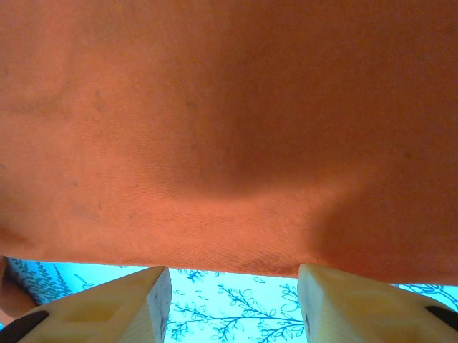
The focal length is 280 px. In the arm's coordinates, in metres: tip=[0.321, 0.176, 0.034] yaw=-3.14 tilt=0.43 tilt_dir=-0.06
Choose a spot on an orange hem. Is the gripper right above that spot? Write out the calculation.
Orange hem: pixel (229, 128)
Where the gripper would land: (256, 240)
Error right in the image ~ -0.011 m
Error up in the image ~ 0.044 m
Image right, in the arm's axes = (cos(yaw), sin(yaw)) = (cos(-3.14), sin(-3.14)) = (-1.000, -0.002)
Image up, in the arm's axes = (-sin(yaw), cos(yaw)) = (0.002, -1.000)
Move = error right * image right + error up * image up = -0.011 * (-1.000, -0.002) + 0.044 * (0.002, -1.000) = (0.011, -0.044) m
Goal = tip + move = (0.321, 0.176) + (0.011, -0.044) = (0.332, 0.132) m
Distance to move = sqrt(0.011**2 + (-0.044)**2) = 0.045 m
Lined up (within 0.02 m)? 0.045 >= 0.02, so no
